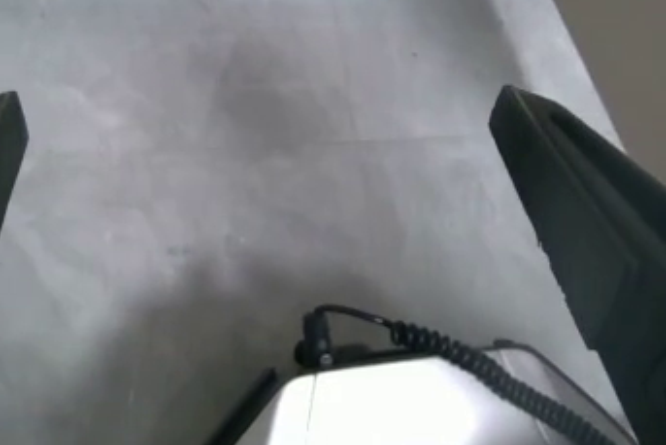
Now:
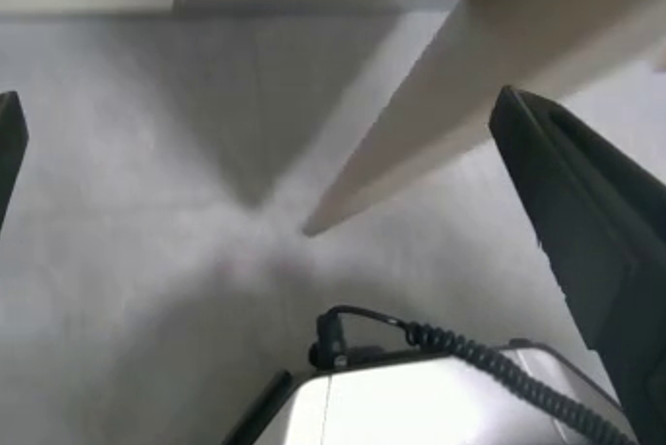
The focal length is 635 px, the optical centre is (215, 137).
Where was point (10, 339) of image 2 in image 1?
[118, 270]
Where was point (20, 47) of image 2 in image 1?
out of view
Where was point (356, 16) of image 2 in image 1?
out of view
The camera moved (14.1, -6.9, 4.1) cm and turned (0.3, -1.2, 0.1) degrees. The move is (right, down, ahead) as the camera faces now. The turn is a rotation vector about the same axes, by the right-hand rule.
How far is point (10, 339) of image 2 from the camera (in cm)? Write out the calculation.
In image 1: (118, 270)
Lens distortion: small
Corrected for the turn = (118, 270) rotated by (-0.3, 1.2, -0.1) degrees = (132, 273)
Disparity in x = 132 - 10 = 122 px
Pixels from centre = 132 - 215 = -83 px
Depth = (focal length * move right - pixels from centre * move ahead) / disparity = (635 * 14.1 - (-83) * 4.1) / 122 = (8953.5 - (-340.3)) / 122 = 9293.8 / 122 = 76.2 cm
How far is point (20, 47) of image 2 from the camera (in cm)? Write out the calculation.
In image 1: out of view, so can't triangulate
Estimated depth ≈ 85.2 cm
